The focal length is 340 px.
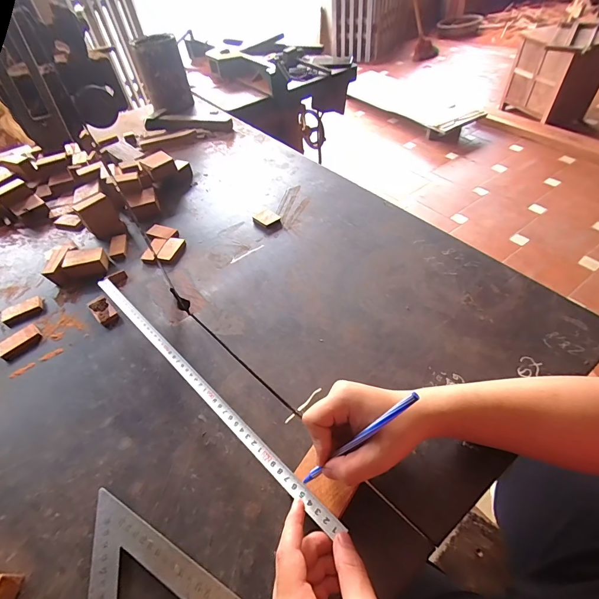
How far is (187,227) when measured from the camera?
2.151 ft

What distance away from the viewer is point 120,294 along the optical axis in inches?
20.79

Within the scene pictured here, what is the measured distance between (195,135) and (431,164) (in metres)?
2.067

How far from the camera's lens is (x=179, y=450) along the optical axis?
0.387 m

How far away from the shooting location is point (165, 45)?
0.966 m

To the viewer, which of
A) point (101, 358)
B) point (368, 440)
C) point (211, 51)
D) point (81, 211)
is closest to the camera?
point (368, 440)

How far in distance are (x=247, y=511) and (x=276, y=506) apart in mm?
28

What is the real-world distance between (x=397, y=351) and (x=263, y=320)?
0.189m

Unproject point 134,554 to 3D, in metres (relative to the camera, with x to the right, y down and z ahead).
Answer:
(-0.154, 0.238, 0.320)

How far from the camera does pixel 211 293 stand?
539 mm

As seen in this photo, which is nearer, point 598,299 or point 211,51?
point 211,51

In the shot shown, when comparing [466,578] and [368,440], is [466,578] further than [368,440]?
Yes

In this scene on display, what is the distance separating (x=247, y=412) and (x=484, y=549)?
1.410 ft

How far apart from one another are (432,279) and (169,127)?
834mm

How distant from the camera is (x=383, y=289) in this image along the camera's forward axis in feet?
1.698

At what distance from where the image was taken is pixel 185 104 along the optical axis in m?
1.066

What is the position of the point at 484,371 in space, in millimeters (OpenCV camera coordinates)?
(224, 87, 416)

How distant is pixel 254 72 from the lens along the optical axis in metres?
1.268

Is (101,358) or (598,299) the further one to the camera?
(598,299)

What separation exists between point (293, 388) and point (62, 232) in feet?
1.923

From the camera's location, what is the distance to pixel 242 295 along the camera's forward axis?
530 mm

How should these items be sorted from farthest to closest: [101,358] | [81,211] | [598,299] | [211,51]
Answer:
[598,299] > [211,51] > [81,211] > [101,358]

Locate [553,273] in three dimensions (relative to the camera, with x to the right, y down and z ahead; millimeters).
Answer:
(1194, -121, 1616)
